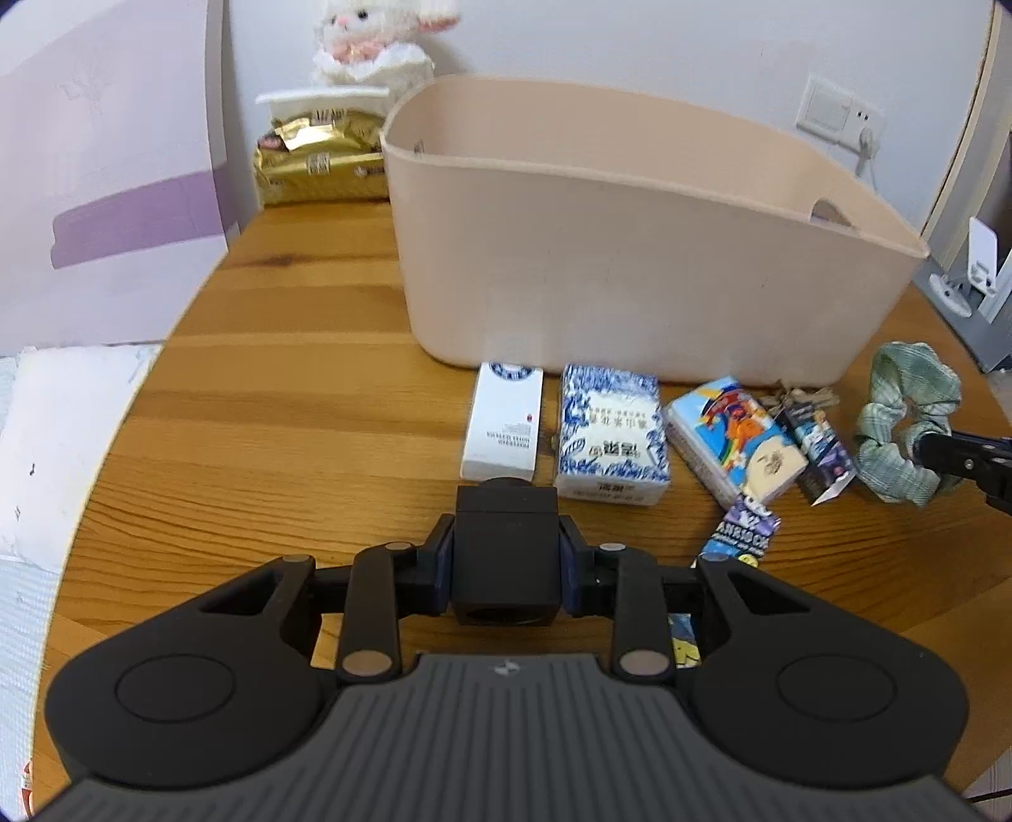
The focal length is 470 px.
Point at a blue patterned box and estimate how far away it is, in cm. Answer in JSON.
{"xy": [613, 449], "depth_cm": 19.5}
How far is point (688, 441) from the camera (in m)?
0.209
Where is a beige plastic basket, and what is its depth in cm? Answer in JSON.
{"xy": [567, 224], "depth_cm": 16.5}
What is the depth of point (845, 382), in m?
0.271
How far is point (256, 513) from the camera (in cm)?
18.9
